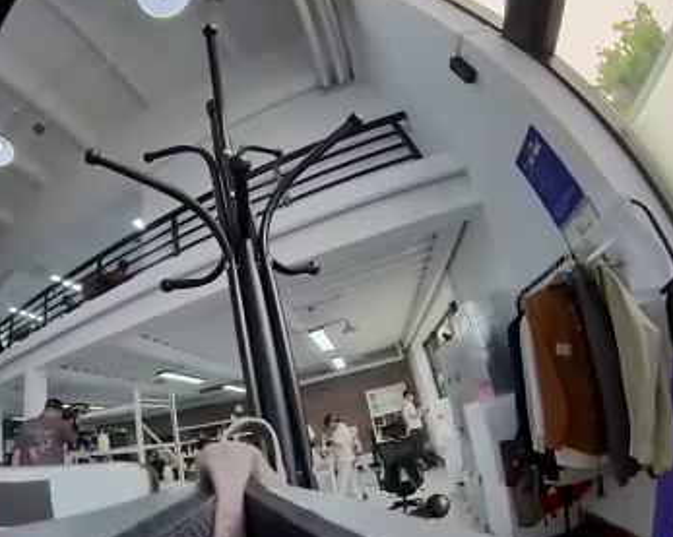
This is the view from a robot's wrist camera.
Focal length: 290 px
* **Euclidean distance the spot at pixel (x=288, y=72) to the rack at pixel (x=243, y=237) (centimetres):** 421
* **farther target (the spot at pixel (x=286, y=384), the rack at pixel (x=243, y=237)):** rack at pixel (x=243, y=237)
* **closest to lens, the spot at pixel (x=330, y=375) or the spot at pixel (x=208, y=303):** spot at pixel (x=208, y=303)
* **which farther the spot at pixel (x=480, y=363) vs the spot at pixel (x=288, y=72):** spot at pixel (x=288, y=72)
* **real distance the spot at pixel (x=286, y=384) to the spot at pixel (x=208, y=303) (centimetres):** 240
* **deeper of the spot at pixel (x=105, y=446) and the spot at pixel (x=272, y=295):** spot at pixel (x=105, y=446)
* **the spot at pixel (x=105, y=446) to the spot at pixel (x=272, y=295) straight line (centimetres):** 312
